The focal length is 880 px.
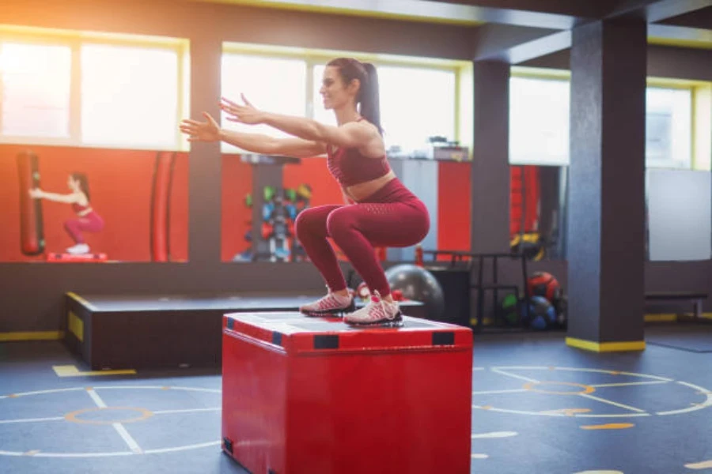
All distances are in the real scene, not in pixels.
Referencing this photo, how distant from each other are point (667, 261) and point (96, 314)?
6.88m

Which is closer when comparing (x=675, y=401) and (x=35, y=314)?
(x=675, y=401)

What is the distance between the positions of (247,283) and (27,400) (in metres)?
3.74

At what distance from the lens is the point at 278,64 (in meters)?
9.05

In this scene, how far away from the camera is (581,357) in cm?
714

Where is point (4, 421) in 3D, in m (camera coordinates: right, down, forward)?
(-1.78, 0.93, 4.43)

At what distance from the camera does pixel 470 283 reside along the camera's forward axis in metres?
9.05

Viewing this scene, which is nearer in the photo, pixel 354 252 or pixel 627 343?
pixel 354 252

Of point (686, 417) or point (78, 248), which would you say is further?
point (78, 248)

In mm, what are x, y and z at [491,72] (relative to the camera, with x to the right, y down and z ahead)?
(1478, -1797, 9555)

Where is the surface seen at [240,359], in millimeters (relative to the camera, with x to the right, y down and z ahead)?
(-498, 525, 3768)

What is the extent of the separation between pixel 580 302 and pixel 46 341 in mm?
4758

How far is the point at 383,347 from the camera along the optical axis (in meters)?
3.24

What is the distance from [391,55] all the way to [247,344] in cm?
615

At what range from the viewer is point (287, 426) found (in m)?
3.12

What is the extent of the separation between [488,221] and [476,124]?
1069 millimetres

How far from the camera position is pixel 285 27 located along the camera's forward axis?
8.78 m

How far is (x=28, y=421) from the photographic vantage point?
4430 millimetres

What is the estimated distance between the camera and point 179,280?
27.5 ft

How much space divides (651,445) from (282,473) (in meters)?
1.87

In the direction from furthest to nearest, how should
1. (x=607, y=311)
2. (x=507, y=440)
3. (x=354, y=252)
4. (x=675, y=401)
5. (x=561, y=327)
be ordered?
(x=561, y=327) > (x=607, y=311) > (x=675, y=401) > (x=507, y=440) > (x=354, y=252)

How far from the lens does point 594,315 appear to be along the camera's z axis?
762 centimetres

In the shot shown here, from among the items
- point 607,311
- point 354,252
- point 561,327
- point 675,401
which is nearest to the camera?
point 354,252
